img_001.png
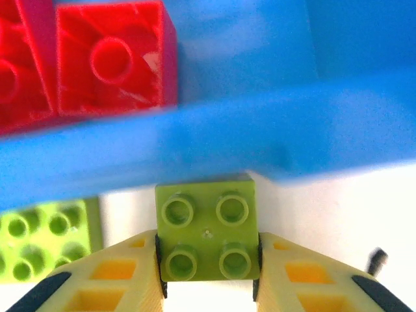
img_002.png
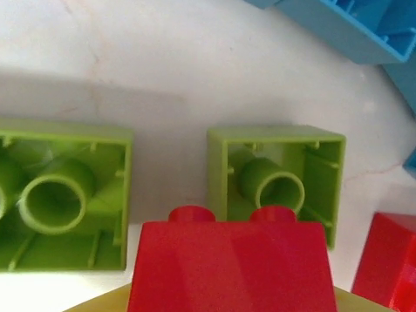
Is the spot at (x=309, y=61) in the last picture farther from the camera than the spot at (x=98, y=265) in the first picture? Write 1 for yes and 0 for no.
1
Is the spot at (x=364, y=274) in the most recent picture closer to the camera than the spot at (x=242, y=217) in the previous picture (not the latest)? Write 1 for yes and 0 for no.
0
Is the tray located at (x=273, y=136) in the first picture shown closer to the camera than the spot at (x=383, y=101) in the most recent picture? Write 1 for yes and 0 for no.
1
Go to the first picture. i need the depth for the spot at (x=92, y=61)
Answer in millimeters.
74
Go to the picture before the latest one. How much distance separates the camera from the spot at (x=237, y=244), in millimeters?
78
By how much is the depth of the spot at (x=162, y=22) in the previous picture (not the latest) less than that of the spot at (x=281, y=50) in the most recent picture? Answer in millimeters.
27
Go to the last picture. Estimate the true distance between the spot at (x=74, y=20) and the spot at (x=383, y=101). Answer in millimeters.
93
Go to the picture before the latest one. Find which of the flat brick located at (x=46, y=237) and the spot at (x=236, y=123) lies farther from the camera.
flat brick located at (x=46, y=237)
